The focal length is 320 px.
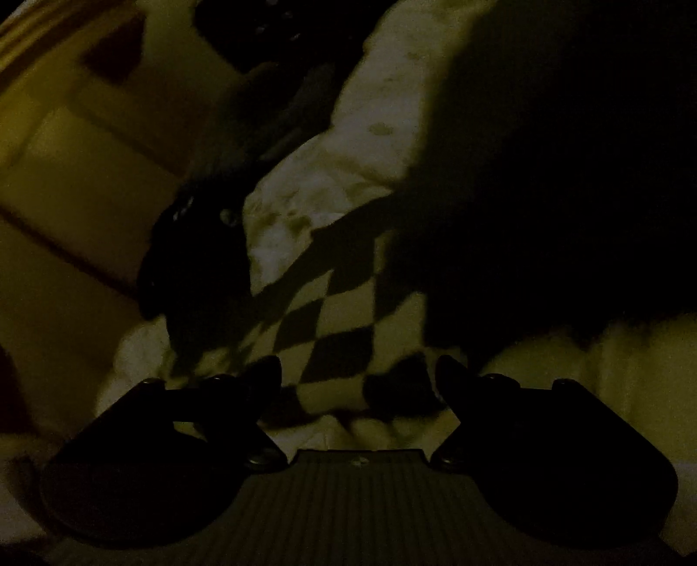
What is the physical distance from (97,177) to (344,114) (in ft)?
5.154

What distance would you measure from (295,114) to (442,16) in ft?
1.258

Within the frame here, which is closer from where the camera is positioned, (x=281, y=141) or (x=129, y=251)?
(x=281, y=141)

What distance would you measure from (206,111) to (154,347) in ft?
8.810

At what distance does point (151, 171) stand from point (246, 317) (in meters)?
1.655

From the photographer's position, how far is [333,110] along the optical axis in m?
0.622

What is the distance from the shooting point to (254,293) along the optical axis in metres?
0.472

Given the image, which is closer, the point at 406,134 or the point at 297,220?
the point at 406,134

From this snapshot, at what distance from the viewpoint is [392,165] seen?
1.111 feet

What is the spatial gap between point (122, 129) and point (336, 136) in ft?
6.015

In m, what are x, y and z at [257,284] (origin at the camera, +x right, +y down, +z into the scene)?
(-0.150, 0.002, 0.472)

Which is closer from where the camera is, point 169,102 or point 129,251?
point 129,251

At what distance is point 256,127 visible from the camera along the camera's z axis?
642 mm

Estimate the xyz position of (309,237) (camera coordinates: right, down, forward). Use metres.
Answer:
(-0.060, -0.056, 0.399)

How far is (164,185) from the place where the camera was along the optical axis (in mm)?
1577

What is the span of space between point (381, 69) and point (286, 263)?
41.9 centimetres

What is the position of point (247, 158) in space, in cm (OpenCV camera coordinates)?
(-22.7, -25.6, 60.8)

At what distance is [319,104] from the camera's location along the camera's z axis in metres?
0.613

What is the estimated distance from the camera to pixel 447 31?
1.413 ft

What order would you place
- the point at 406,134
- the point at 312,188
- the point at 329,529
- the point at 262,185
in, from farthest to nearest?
the point at 262,185
the point at 312,188
the point at 406,134
the point at 329,529

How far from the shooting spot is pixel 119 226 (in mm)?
1351

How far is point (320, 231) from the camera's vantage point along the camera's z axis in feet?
1.241

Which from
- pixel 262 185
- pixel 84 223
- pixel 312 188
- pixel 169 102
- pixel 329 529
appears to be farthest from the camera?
pixel 169 102
